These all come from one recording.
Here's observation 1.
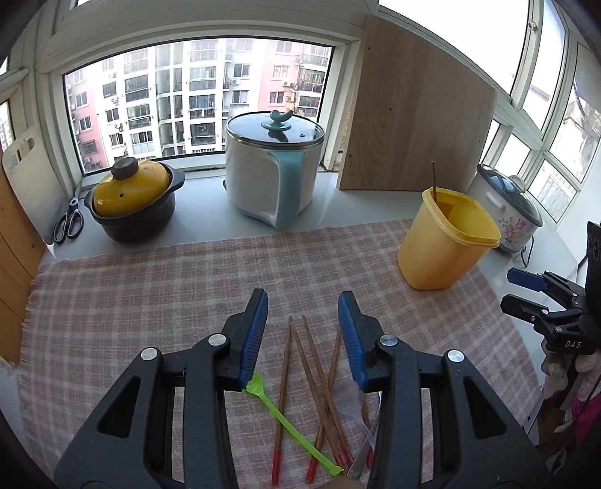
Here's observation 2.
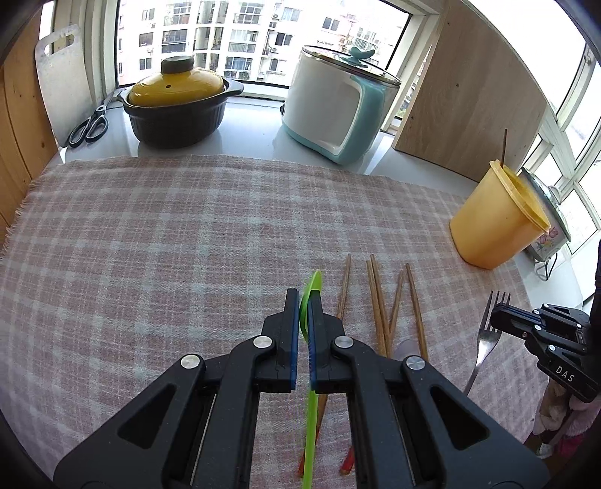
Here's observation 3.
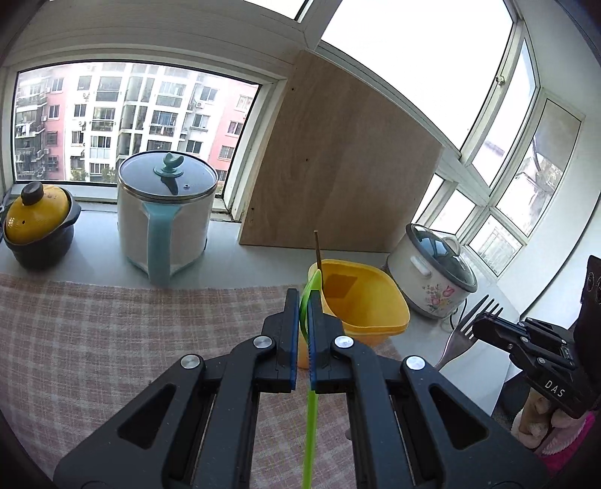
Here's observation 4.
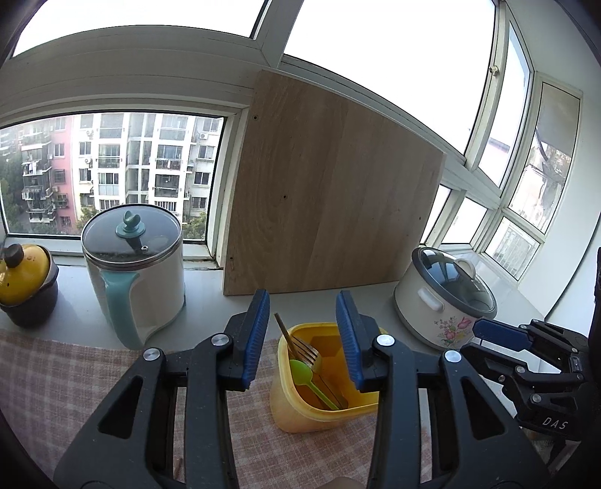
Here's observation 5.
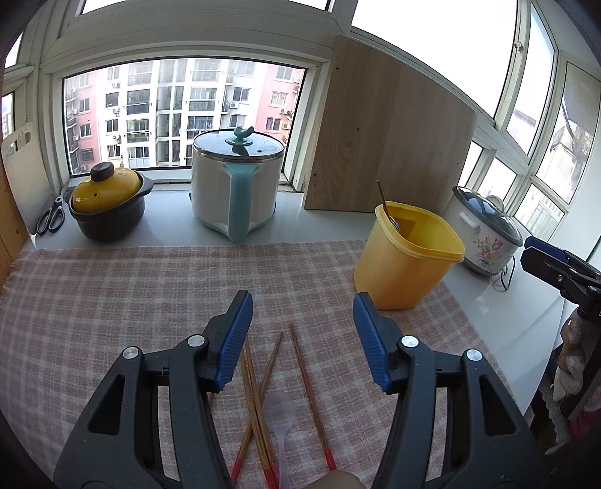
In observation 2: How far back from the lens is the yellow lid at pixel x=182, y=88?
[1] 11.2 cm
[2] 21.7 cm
2
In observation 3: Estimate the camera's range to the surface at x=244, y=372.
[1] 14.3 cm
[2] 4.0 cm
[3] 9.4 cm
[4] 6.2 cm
4
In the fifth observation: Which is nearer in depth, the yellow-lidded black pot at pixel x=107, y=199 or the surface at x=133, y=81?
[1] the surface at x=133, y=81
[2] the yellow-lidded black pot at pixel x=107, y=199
2
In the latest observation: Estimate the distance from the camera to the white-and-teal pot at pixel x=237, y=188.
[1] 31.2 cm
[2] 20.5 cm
1
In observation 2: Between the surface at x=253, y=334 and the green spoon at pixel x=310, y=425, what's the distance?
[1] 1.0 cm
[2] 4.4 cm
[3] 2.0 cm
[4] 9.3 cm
4
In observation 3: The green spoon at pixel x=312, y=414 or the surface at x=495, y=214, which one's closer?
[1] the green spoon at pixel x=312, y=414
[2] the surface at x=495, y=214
1
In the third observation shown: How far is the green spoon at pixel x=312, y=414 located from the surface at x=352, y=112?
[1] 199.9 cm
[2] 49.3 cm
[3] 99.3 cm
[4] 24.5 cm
2
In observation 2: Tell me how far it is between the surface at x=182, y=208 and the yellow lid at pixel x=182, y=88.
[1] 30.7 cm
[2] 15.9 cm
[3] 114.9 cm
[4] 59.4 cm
2
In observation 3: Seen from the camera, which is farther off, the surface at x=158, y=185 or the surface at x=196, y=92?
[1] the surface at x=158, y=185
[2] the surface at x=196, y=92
2
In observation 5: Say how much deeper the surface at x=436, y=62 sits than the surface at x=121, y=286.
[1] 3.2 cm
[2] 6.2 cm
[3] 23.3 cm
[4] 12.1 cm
3
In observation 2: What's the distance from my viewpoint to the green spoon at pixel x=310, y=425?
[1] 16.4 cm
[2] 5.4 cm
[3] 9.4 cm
3
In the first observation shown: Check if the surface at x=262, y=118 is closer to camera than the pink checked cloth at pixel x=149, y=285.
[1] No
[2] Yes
1
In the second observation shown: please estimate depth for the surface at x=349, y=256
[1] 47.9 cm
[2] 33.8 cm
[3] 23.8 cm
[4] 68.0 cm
3
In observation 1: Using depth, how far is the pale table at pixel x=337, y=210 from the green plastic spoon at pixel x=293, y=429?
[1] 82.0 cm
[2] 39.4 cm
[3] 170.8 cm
2
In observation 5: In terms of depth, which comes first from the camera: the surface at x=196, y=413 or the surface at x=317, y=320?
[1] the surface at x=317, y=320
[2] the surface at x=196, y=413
2
